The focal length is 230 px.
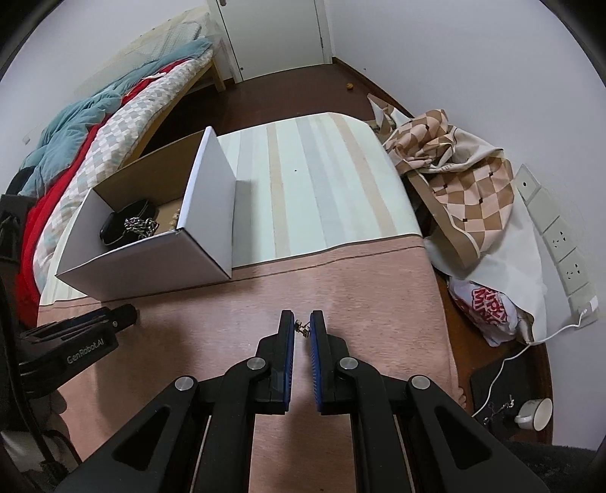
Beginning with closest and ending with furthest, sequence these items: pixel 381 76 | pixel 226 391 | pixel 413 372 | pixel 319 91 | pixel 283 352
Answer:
pixel 226 391, pixel 283 352, pixel 413 372, pixel 381 76, pixel 319 91

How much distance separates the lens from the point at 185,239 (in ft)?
0.400

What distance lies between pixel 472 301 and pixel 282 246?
18.61 inches

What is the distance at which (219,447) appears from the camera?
39 mm

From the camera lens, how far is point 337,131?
0.238 metres

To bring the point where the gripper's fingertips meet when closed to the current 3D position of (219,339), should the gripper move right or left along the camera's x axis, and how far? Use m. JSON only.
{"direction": "left", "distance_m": 0.060}

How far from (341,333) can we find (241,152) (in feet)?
0.763

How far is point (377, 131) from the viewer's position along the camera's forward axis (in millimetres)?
632

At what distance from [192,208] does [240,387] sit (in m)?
0.105

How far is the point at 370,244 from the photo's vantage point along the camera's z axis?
0.171 m

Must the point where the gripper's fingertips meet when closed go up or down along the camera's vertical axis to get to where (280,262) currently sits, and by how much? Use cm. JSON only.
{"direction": "up", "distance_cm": 3.3}

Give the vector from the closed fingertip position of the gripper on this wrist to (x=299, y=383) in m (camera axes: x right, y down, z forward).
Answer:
(-0.002, 0.043, 0.003)

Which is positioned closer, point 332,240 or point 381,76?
point 332,240

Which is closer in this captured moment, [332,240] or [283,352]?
[283,352]

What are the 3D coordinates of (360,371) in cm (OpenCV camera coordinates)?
(2.0, 3.8, 7.0)

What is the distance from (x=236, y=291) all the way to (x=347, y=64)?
2.052 m

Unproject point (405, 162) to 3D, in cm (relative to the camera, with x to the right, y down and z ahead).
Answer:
(23.2, -21.2, 45.2)

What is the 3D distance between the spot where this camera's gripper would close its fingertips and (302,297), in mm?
33

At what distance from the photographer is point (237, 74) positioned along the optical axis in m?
1.613

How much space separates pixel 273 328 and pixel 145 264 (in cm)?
10.1

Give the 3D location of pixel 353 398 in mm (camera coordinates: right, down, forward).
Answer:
(16, 44, 62)

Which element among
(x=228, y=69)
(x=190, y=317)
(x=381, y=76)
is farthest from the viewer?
(x=228, y=69)

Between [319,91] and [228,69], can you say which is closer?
[319,91]

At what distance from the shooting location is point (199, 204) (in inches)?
5.38

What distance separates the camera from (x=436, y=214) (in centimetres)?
43.4

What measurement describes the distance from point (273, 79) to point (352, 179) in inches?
78.66

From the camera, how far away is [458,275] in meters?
0.480
